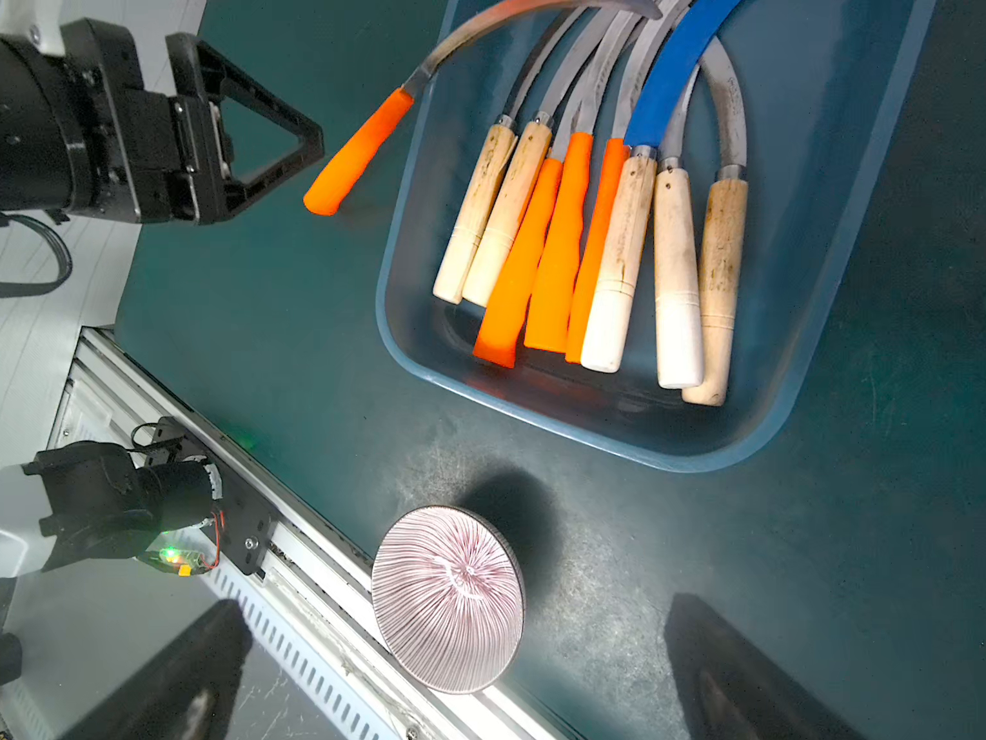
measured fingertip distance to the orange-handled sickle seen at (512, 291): 24.9 centimeters
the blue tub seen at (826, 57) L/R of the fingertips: right
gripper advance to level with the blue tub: 25.3 centimeters
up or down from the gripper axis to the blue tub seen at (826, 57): up
